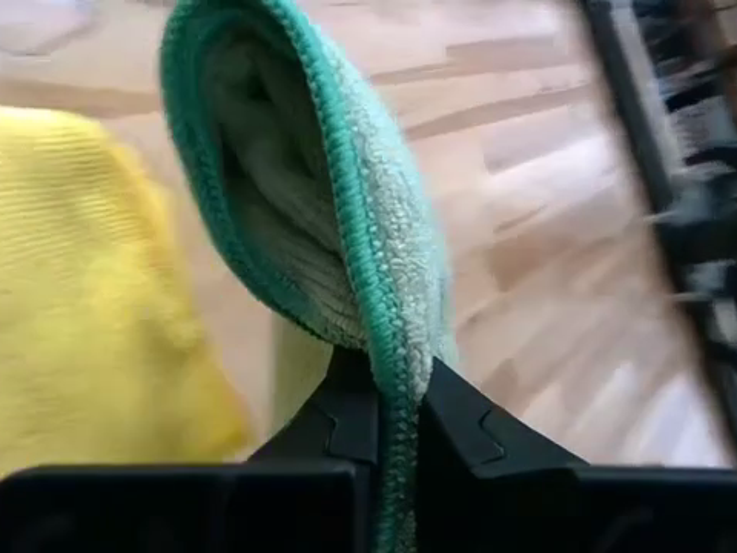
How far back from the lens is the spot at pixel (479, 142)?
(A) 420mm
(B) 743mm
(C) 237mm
A
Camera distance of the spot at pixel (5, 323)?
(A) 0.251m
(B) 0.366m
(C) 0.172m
C
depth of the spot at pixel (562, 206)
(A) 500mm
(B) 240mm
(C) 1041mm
A
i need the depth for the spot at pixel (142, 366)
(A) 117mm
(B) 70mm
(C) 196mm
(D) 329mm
C
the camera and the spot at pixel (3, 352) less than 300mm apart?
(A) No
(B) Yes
B
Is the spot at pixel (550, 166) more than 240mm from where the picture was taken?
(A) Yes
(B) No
A
